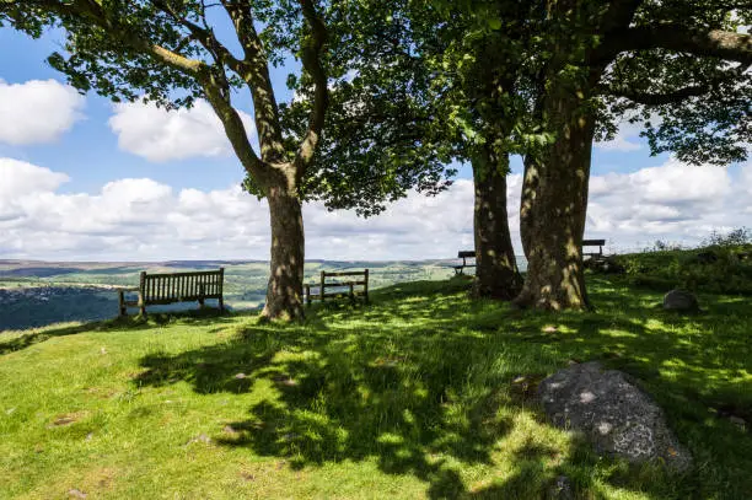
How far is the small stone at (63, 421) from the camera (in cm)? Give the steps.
Edges: (52, 424), (75, 418)
Physical size ≈ 34.2 cm
Size in pixels = sqrt((75 - 52)^2 + (424 - 418)^2) = 24 px
Focal length ≈ 460 px
Depth = focal length * physical size / size in pixels = 460 * 34.2 / 24 = 655.5 cm
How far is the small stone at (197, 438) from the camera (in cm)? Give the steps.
Edges: (187, 442), (210, 441)
Physical size ≈ 31.5 cm
Size in pixels = sqrt((210 - 187)^2 + (442 - 441)^2) = 23 px
Depth = focal length * physical size / size in pixels = 460 * 31.5 / 23 = 630.0 cm
